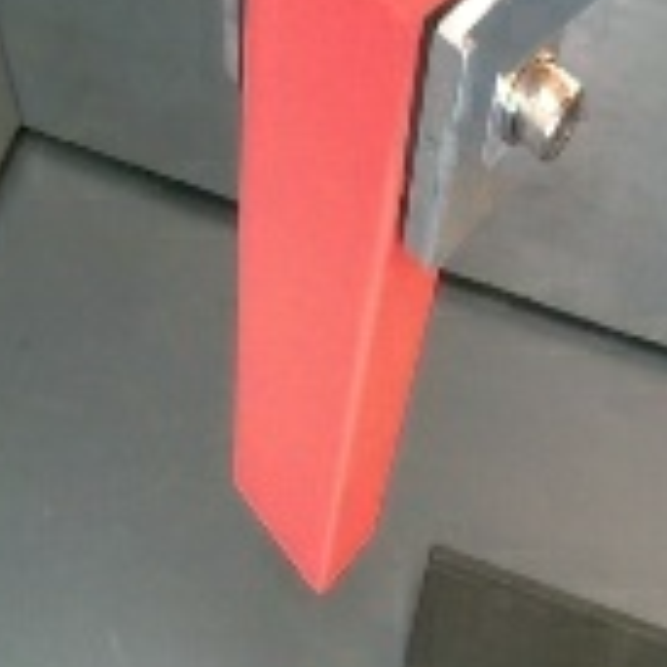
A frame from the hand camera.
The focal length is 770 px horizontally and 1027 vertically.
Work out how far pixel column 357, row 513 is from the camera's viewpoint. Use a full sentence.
Looking through the camera, pixel column 357, row 513 is about 0.217 m away.
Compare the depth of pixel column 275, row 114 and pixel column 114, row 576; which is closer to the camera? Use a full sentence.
Of pixel column 275, row 114 and pixel column 114, row 576, the camera is closer to pixel column 275, row 114.
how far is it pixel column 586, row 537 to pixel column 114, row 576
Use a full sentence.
From pixel column 586, row 537 to pixel column 114, row 576 it is 0.209 m.
